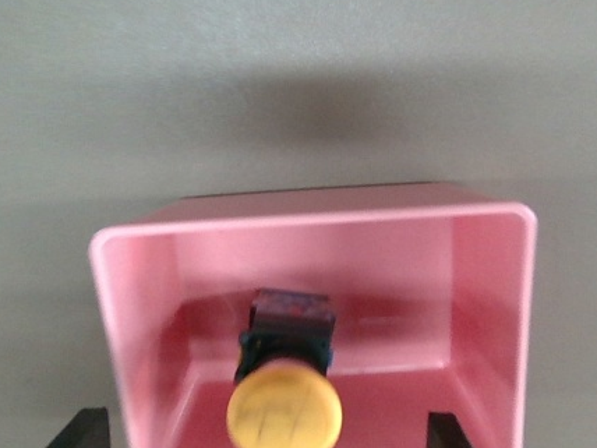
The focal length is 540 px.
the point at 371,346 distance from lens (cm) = 26.6
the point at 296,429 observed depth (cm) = 17.8
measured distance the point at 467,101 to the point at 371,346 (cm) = 12.5
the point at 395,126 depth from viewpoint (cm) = 23.8
